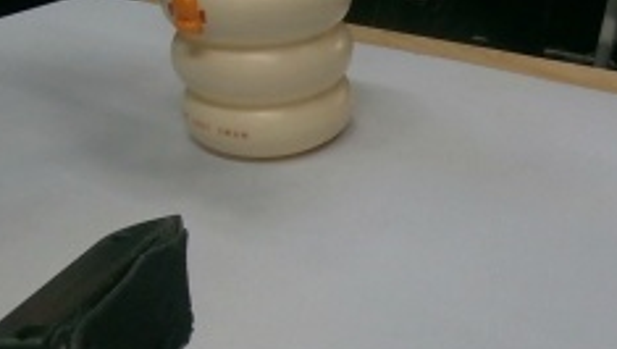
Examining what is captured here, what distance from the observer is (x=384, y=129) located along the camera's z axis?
355 millimetres

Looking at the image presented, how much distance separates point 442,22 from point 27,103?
169.8 cm

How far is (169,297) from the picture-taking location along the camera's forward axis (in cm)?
8.5

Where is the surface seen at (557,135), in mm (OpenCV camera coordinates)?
(152, -24, 337)

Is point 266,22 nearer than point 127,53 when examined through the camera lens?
Yes

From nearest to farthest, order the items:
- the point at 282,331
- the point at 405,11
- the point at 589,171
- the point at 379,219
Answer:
the point at 282,331, the point at 379,219, the point at 589,171, the point at 405,11

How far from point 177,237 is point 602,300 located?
19.2 centimetres

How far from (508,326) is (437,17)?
1.835m

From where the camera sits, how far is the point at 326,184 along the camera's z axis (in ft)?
1.001

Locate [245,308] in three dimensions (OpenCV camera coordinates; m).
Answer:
(-0.025, 0.054, 0.230)

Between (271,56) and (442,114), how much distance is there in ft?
0.423

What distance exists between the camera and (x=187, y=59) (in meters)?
0.310

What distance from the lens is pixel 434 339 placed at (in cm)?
20.7

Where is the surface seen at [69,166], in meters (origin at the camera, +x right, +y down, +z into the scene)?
(-0.134, -0.004, 0.339)

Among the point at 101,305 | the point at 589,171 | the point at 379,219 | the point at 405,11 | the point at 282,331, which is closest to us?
the point at 101,305

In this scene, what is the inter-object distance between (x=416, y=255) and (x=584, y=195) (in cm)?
10.1

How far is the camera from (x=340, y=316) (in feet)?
0.727

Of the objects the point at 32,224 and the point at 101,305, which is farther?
the point at 32,224

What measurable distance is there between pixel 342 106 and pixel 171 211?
0.372 ft

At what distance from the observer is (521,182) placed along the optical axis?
294mm

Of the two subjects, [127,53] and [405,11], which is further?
[405,11]

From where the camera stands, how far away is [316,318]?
0.222 m

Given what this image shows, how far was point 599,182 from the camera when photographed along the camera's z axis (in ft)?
0.947
